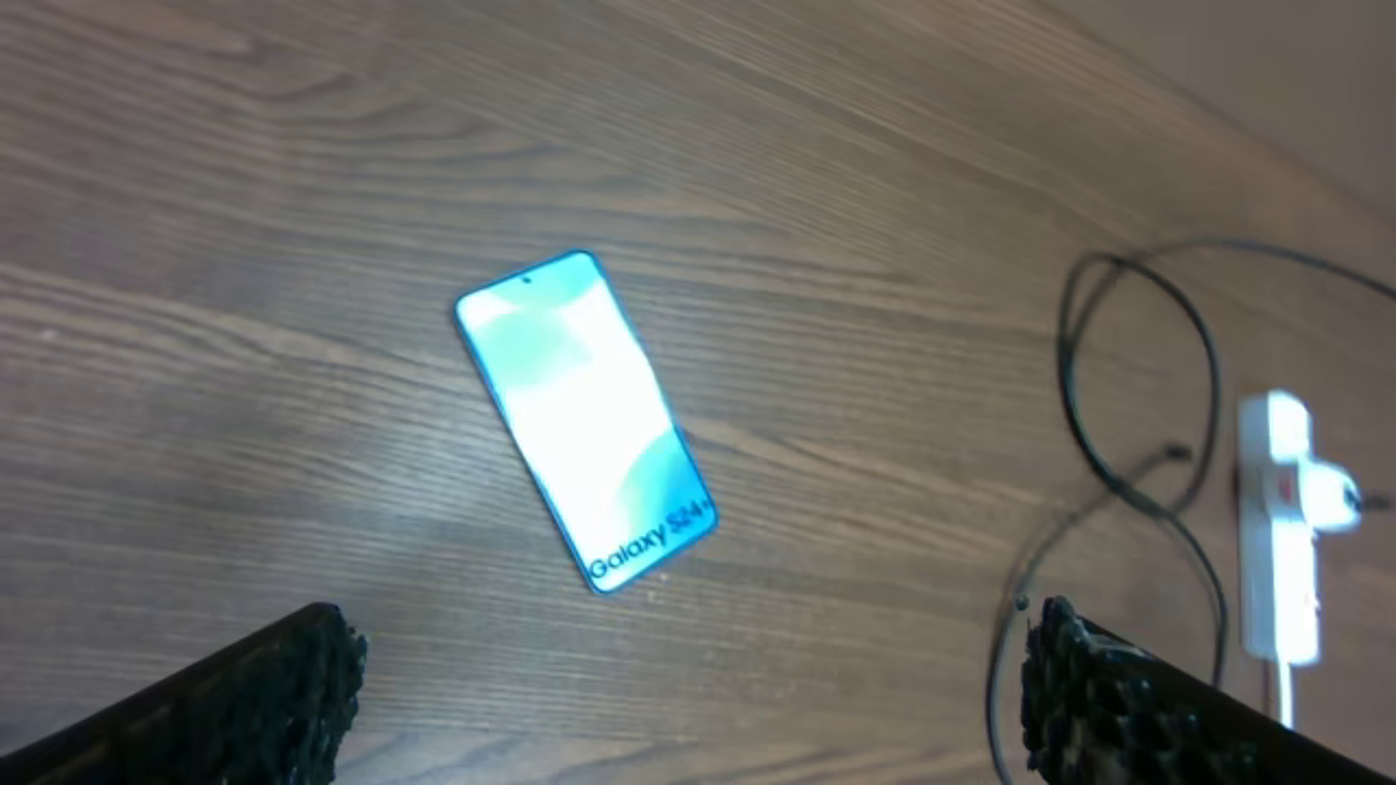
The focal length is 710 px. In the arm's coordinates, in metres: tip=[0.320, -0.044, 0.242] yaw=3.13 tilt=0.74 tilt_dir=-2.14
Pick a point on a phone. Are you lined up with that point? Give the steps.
Phone: pixel (546, 325)
Going straight down, the gripper lands at: (455, 542)
Error right in the image ≈ 0.035 m
Error up in the image ≈ 0.102 m
Image right, in the arm's axes = (cos(yaw), sin(yaw)) = (cos(3.13), sin(3.13)) = (-1.000, 0.012)
Image up, in the arm's axes = (-sin(yaw), cos(yaw)) = (-0.012, -1.000)
Move = error right * image right + error up * image up = 0.035 * (-1.000, 0.012) + 0.102 * (-0.012, -1.000) = (-0.036, -0.102) m
Target = tip + move = (0.320, -0.044) + (-0.036, -0.102) = (0.284, -0.146) m
Length of the move = sqrt((-0.036)^2 + (-0.102)^2) = 0.108 m
Lined up (within 0.02 m)? 0.108 >= 0.02, so no
